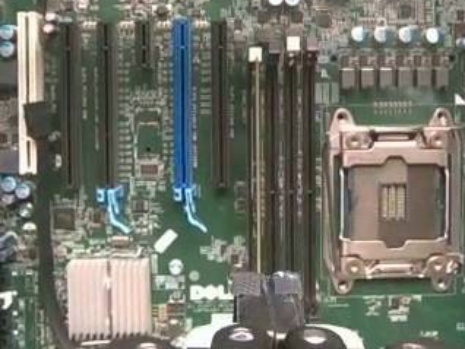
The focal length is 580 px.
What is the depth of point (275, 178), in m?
0.317
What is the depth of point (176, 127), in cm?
31.0
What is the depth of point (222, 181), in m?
0.312
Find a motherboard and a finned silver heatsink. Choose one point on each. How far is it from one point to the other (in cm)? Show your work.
Motherboard: at (271, 110), depth ≈ 31.6 cm
Finned silver heatsink: at (108, 291), depth ≈ 31.1 cm
Offset in the image plane ≈ 13.2 cm
Depth offset = 31.6 - 31.1 = 0.5 cm
Total distance = sqrt(offset in the image plane^2 + depth offset^2) = sqrt(13.2^2 + 0.5^2) = 13.2 cm
